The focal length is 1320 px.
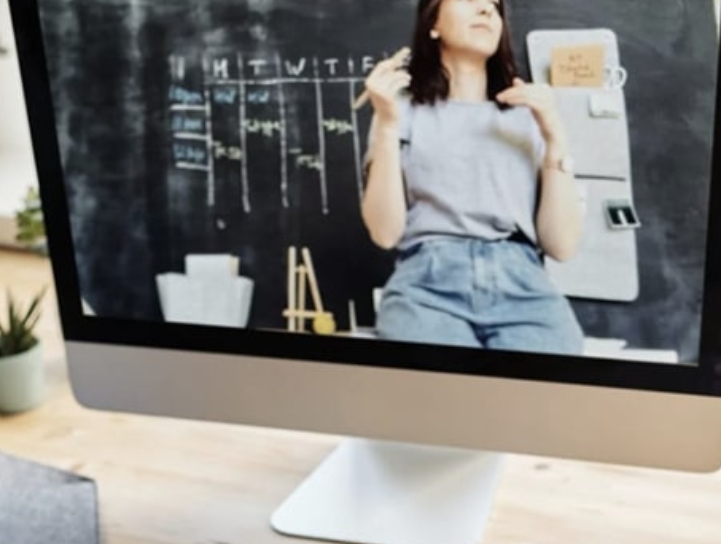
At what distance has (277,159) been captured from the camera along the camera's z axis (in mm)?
964

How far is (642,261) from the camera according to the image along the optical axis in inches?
35.3

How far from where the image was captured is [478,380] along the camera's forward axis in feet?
3.15

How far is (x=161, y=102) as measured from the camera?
3.22 ft

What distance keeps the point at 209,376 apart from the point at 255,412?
46mm

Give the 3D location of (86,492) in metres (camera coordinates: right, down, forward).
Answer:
(-0.22, 0.18, 1.07)

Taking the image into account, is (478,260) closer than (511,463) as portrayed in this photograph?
Yes

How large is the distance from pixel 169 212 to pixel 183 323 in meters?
0.09

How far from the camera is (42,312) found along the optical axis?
143 cm

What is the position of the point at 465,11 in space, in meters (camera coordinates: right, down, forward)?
(0.07, -0.17, 0.88)

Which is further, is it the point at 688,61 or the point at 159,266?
the point at 159,266

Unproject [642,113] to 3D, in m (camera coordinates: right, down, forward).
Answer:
(0.18, -0.10, 0.87)

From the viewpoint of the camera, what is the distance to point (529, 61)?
0.88 metres

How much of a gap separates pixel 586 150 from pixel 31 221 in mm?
592

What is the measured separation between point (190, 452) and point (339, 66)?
0.40m

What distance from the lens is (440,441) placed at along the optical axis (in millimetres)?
998

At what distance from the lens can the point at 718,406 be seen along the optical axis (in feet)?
2.99

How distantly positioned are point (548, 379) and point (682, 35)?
257mm

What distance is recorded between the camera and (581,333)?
925mm

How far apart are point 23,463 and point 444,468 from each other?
367 millimetres
